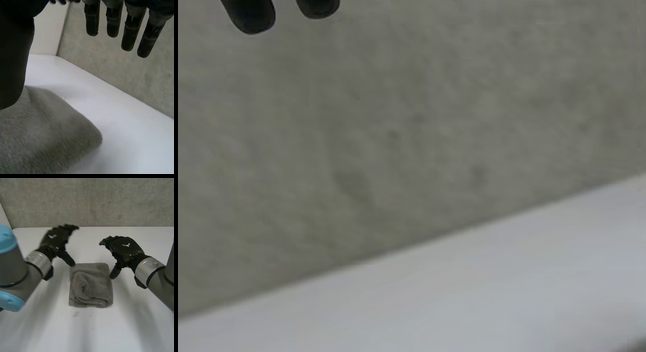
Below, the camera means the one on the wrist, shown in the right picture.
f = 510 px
> What's the distance to the point at [314, 253] from the camera position?
25.4 inches
> When you look at this picture and think about how far things are from the camera, which would you say is nearer, the point at [212, 68] or the point at [414, 313]?
The point at [414, 313]
> Which lies at a shorter distance from the camera: the point at [500, 189] or the point at [554, 249]?
The point at [554, 249]
